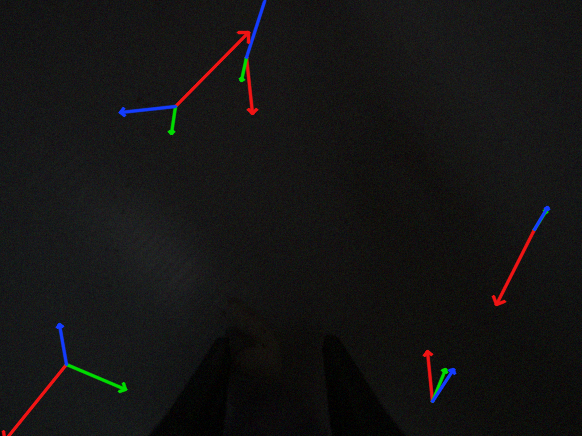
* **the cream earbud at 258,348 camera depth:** 9.8 cm.
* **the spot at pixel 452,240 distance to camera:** 11.1 cm.
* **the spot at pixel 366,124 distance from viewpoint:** 10.2 cm.
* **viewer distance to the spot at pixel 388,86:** 10.3 cm.
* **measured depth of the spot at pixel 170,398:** 9.6 cm.
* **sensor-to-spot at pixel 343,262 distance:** 10.4 cm.
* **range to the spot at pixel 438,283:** 11.1 cm.
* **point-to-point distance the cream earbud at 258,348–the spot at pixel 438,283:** 8.1 cm.
